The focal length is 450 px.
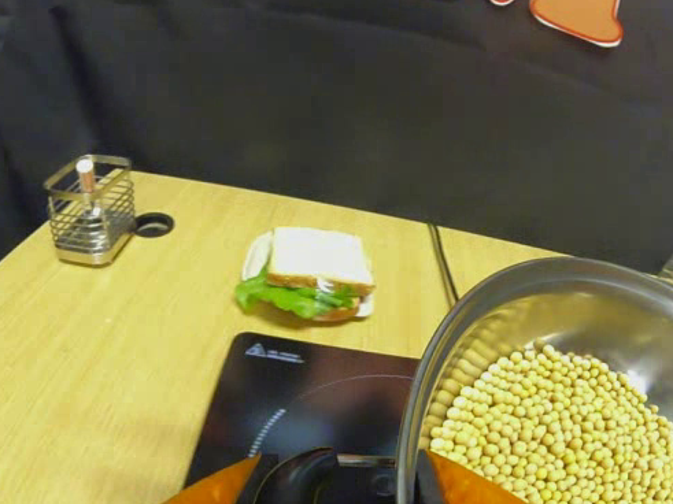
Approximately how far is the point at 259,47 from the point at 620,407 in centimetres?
62.8

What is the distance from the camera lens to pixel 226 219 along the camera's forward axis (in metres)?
0.582

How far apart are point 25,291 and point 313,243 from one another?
1.091 feet

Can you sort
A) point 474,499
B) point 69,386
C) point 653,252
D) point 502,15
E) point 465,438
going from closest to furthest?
point 474,499
point 465,438
point 69,386
point 502,15
point 653,252

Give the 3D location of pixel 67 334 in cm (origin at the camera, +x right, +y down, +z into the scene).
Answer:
(-24.6, 8.5, 34.1)

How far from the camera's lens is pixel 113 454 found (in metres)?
0.252

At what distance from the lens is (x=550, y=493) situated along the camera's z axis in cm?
15.4

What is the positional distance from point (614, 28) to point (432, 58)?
297mm

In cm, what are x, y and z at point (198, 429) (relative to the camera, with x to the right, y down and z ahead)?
(-10.4, 15.1, 29.2)

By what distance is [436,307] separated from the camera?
1.618ft

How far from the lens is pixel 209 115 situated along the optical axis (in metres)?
0.637

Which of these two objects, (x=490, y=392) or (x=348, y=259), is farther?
(x=348, y=259)

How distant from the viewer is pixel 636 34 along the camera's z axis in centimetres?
47.1

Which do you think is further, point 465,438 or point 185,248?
point 185,248

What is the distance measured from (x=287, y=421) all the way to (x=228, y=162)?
0.525 meters

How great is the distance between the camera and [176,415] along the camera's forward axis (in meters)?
0.298

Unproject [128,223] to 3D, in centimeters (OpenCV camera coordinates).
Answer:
(-24.5, -3.9, 47.5)

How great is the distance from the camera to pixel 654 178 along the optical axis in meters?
0.608

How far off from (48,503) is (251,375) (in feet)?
0.626

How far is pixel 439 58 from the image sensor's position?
546mm

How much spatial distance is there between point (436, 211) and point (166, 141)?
0.467m

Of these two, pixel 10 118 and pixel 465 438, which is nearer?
pixel 465 438

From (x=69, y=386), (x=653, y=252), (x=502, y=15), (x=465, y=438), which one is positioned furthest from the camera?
(x=653, y=252)
